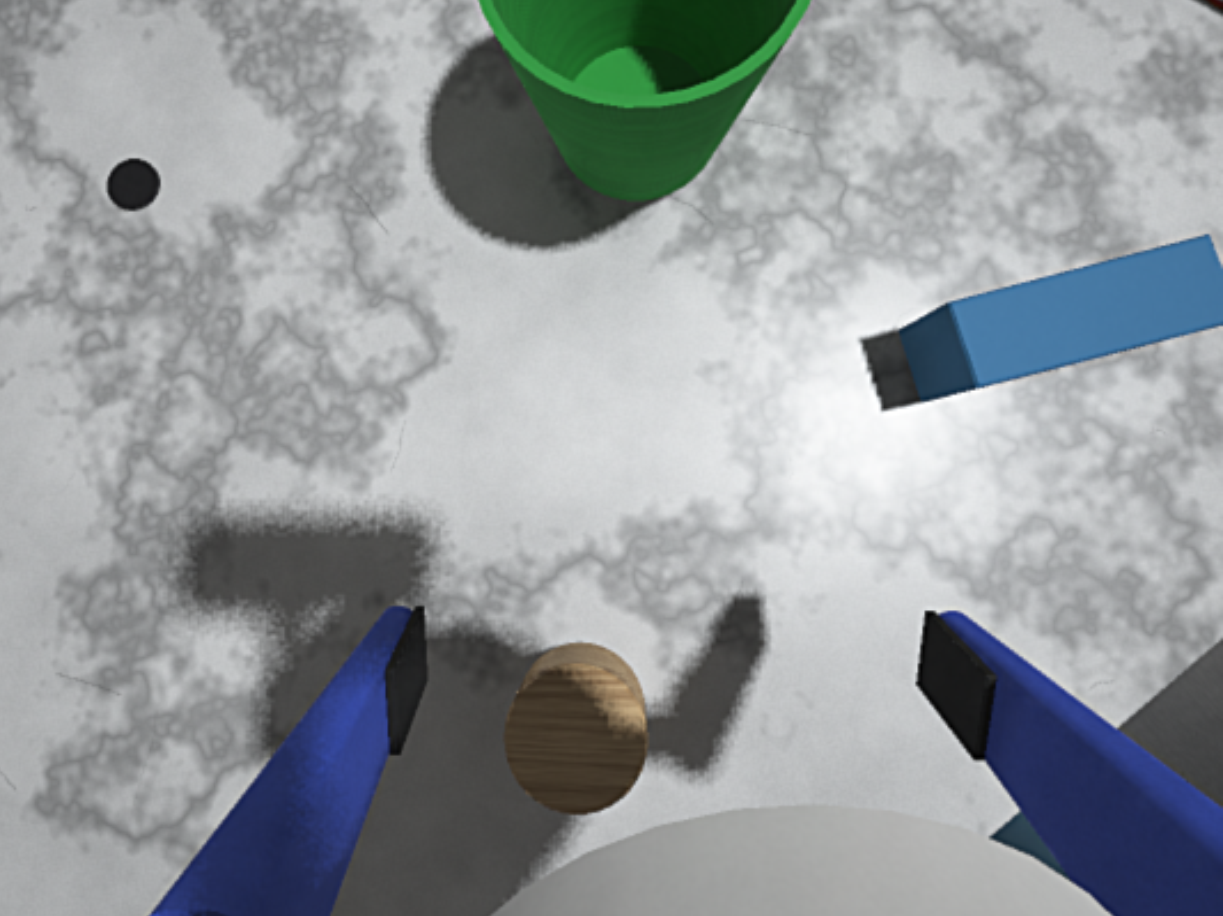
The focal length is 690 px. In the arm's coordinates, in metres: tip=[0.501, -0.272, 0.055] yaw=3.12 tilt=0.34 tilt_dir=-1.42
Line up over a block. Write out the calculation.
Block: pixel (1065, 317)
Where the gripper would land: (656, 590)
Gap right in the image ≈ 0.109 m
Gap up in the image ≈ 0.080 m
Image right, in the arm's axes = (cos(yaw), sin(yaw)) = (cos(3.12), sin(3.12)) = (-1.000, 0.022)
Image up, in the arm's axes = (-sin(yaw), cos(yaw)) = (-0.022, -1.000)
Move = gap right × image right + gap up × image up = 0.109 × (-1.000, 0.022) + 0.080 × (-0.022, -1.000) = (-0.111, -0.078) m
New position = tip + move = (0.501, -0.272) + (-0.111, -0.078) = (0.390, -0.350) m
Distance to move = √((-0.111)² + (-0.078)²) = 0.136 m
Lined up before the move (within 0.02 m)? 0.136 ≥ 0.02, so no
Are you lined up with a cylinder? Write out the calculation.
Cylinder: pixel (577, 728)
Where the gripper would land: (656, 590)
Gap right in the image ≈ -0.023 m
Gap up in the image ≈ -0.034 m
Image right, in the arm's axes = (cos(yaw), sin(yaw)) = (cos(3.12), sin(3.12)) = (-1.000, 0.022)
Image up, in the arm's axes = (-sin(yaw), cos(yaw)) = (-0.022, -1.000)
Move = gap right × image right + gap up × image up = -0.023 × (-1.000, 0.022) + (-0.034) × (-0.022, -1.000) = (0.024, 0.033) m
New position = tip + move = (0.501, -0.272) + (0.024, 0.033) = (0.525, -0.239) m
Distance to move = √(0.024² + 0.033²) = 0.041 m
Lined up (within 0.02 m)? 0.041 ≥ 0.02, so no
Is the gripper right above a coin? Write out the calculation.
Coin: pixel (134, 184)
Where the gripper would land: (656, 590)
Gap right in the image ≈ -0.187 m
Gap up in the image ≈ 0.139 m
Image right, in the arm's axes = (cos(yaw), sin(yaw)) = (cos(3.12), sin(3.12)) = (-1.000, 0.022)
Image up, in the arm's axes = (-sin(yaw), cos(yaw)) = (-0.022, -1.000)
Move = gap right × image right + gap up × image up = -0.187 × (-1.000, 0.022) + 0.139 × (-0.022, -1.000) = (0.184, -0.143) m
New position = tip + move = (0.501, -0.272) + (0.184, -0.143) = (0.685, -0.415) m
Distance to move = √(0.184² + (-0.143)²) = 0.233 m
Lined up (within 0.02 m)? 0.233 ≥ 0.02, so no
